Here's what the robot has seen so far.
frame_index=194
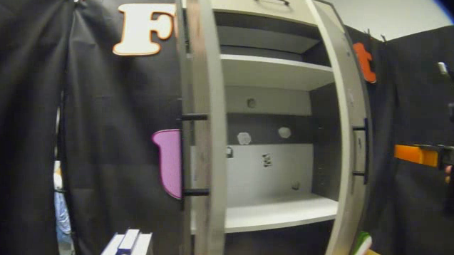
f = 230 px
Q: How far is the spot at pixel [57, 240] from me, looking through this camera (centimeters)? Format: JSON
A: {"answer_cm": 54.4}
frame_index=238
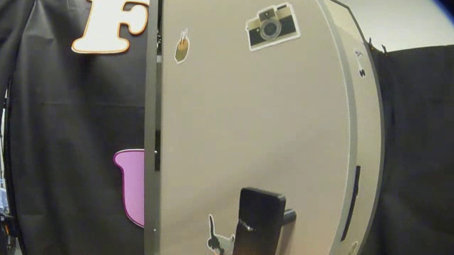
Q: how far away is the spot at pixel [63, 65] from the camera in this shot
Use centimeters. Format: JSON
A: {"answer_cm": 52.8}
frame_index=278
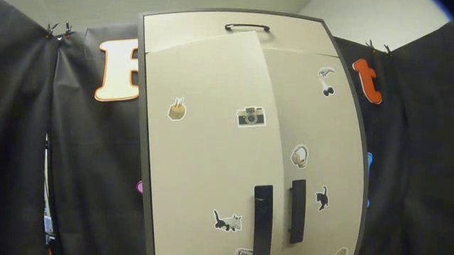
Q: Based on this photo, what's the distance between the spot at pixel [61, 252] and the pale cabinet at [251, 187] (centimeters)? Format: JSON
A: {"answer_cm": 77.6}
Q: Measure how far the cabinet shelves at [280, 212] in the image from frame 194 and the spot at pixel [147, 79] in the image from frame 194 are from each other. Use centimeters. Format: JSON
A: {"answer_cm": 66.0}
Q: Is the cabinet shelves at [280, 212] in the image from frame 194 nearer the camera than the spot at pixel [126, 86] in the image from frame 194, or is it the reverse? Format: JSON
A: {"answer": "cabinet shelves at [280, 212] in the image from frame 194"}
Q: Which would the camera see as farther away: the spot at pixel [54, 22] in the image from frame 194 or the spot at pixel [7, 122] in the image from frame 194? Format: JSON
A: {"answer": "spot at pixel [54, 22] in the image from frame 194"}
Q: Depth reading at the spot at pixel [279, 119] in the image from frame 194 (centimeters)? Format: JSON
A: {"answer_cm": 81.9}
